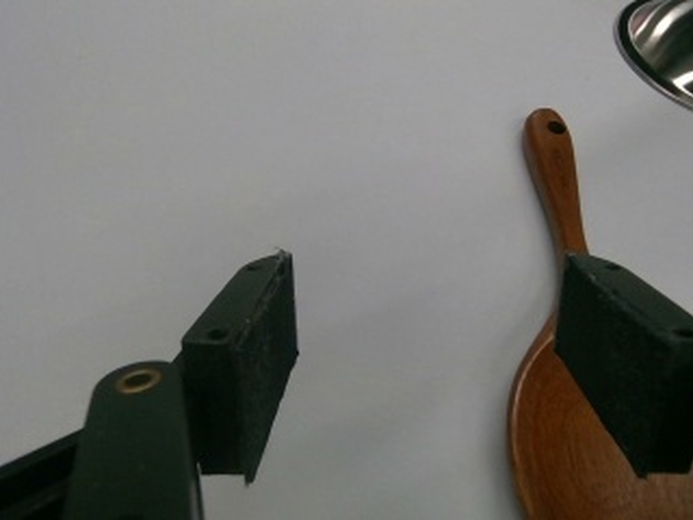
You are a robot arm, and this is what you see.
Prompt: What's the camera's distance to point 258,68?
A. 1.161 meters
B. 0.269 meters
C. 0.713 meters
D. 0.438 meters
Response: B

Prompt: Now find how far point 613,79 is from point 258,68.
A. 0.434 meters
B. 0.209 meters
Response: B

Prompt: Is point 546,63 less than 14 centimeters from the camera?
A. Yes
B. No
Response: B

